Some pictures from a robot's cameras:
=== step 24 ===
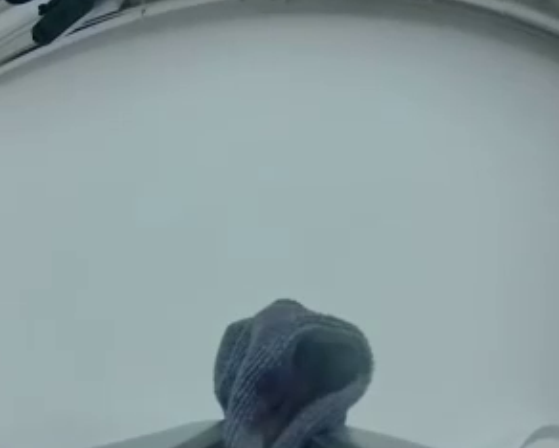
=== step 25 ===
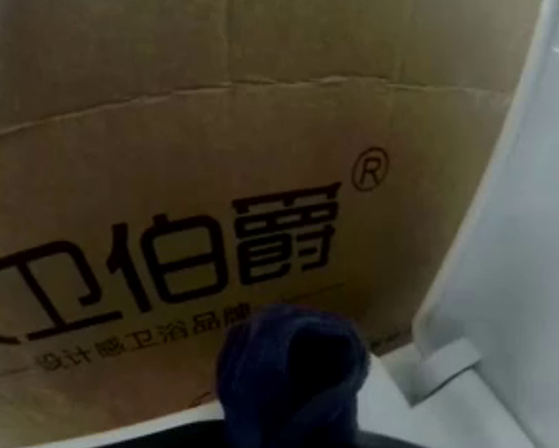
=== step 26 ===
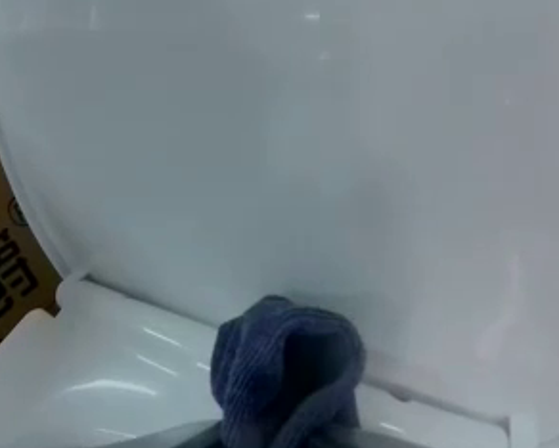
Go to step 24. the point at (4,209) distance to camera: 0.857 meters
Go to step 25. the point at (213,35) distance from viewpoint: 0.135 meters
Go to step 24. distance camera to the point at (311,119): 0.855 meters
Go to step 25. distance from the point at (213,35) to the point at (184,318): 0.196 meters
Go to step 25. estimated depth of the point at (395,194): 0.236 meters
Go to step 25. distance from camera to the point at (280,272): 0.233 meters
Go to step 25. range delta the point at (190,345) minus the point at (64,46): 0.125 meters
